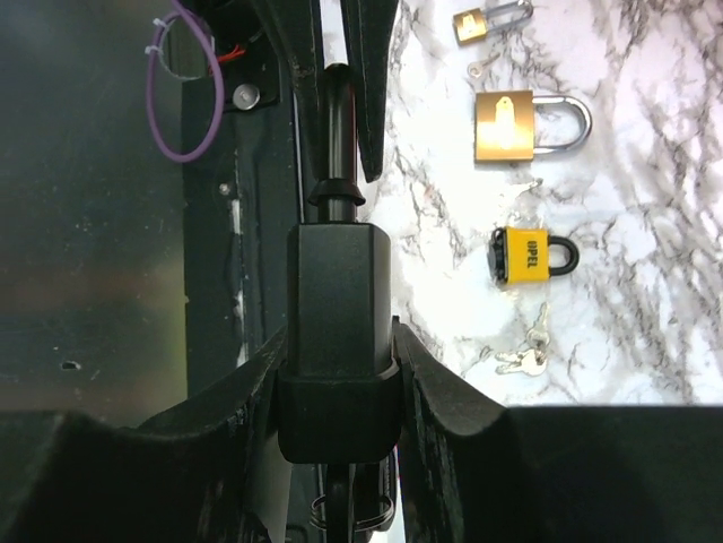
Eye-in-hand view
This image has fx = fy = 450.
Which one's nearer, point (603, 55) or point (103, 125)?
point (603, 55)
If I'm looking through this camera, how far away is point (50, 352)?
18.3 inches
How far from point (103, 125) is point (279, 102)?
8.4 inches
